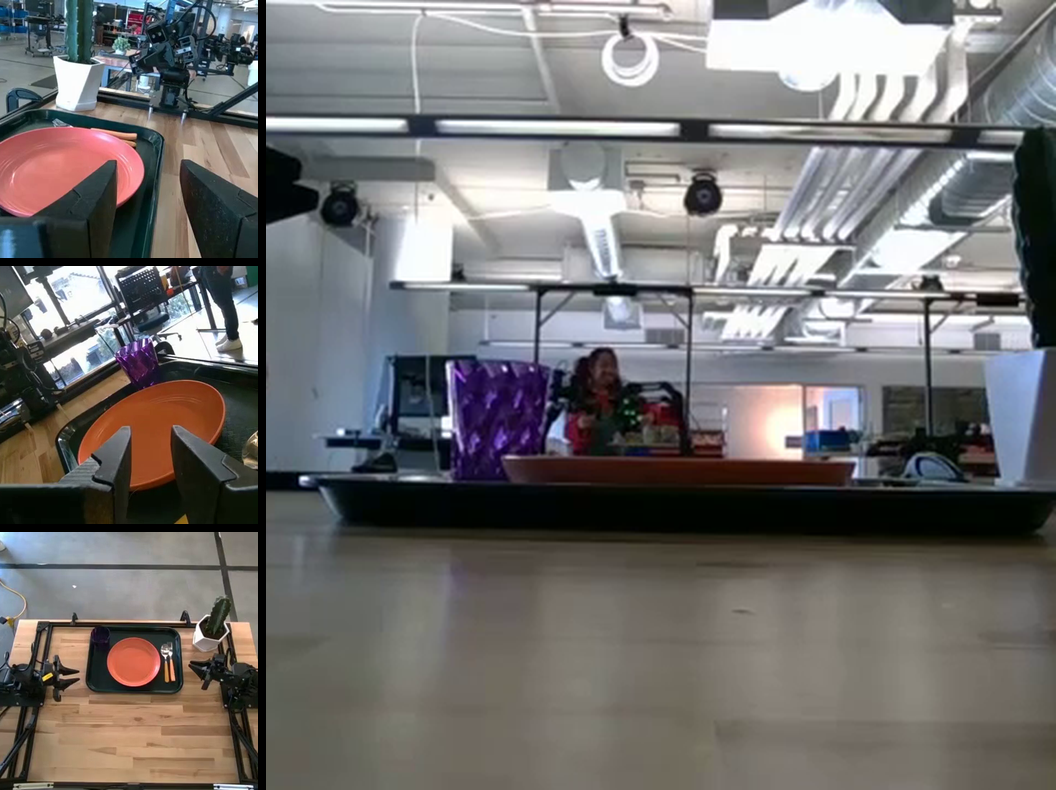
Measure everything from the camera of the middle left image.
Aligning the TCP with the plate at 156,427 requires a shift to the right.
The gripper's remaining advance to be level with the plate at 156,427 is 11 inches.
